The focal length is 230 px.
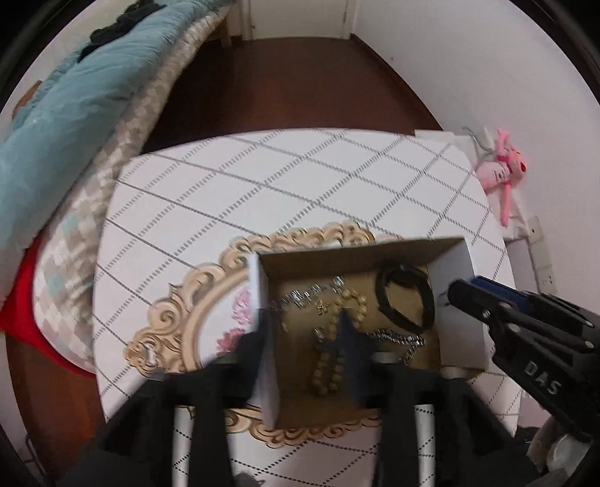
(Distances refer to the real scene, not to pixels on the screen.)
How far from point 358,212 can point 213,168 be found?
0.18 meters

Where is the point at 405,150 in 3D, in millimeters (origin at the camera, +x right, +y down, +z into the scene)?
(150, -151, 284)

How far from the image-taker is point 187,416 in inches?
6.54

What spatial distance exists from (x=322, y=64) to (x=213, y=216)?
149.2cm

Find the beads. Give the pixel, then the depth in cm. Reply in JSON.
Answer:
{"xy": [330, 367], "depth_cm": 18.6}

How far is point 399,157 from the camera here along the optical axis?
27.7cm

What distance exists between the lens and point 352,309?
20.7 centimetres

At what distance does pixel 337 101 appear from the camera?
3.164 feet

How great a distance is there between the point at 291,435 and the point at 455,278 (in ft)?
0.70

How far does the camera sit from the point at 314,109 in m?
0.93

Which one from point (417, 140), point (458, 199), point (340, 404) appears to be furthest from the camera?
point (417, 140)

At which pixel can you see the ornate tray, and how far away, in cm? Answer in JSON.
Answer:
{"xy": [176, 318], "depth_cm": 19.8}

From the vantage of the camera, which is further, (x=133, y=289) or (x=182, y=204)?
(x=182, y=204)

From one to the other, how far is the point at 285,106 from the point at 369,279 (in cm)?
103.0

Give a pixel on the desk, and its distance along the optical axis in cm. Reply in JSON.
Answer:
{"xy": [263, 180], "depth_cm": 25.2}

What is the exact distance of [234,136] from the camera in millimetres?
274

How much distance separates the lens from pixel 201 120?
0.88m

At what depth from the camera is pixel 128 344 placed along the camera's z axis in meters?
0.18

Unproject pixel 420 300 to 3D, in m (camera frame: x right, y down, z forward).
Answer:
(0.123, 0.047, 0.213)

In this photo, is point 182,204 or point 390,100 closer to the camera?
point 182,204
